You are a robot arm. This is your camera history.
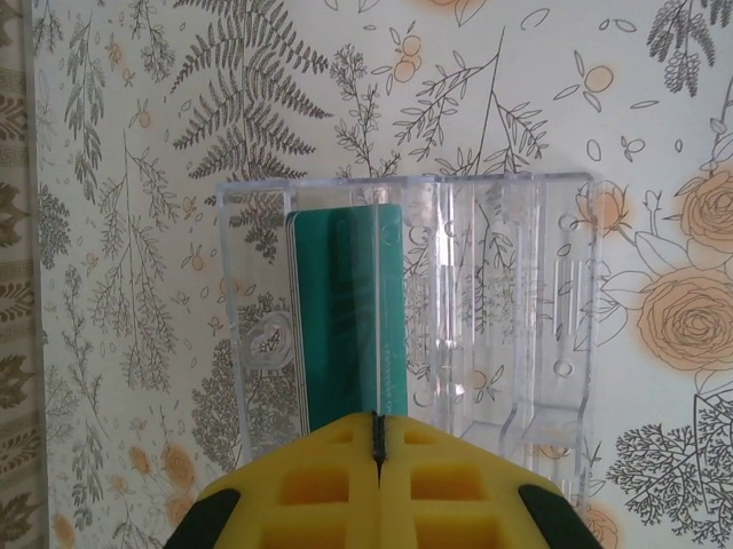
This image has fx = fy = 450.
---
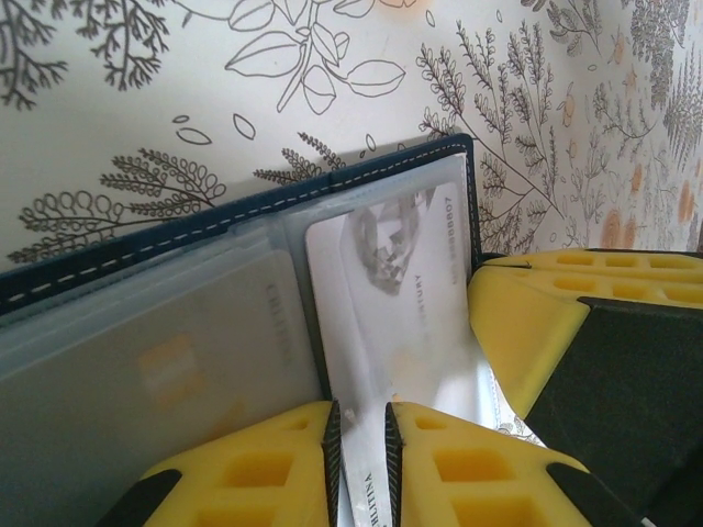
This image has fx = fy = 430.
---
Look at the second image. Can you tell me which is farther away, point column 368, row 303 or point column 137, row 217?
point column 368, row 303
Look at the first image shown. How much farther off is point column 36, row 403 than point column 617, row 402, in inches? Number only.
8.3
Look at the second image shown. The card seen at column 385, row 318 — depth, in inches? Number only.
4.1
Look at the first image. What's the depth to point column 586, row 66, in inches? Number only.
6.5
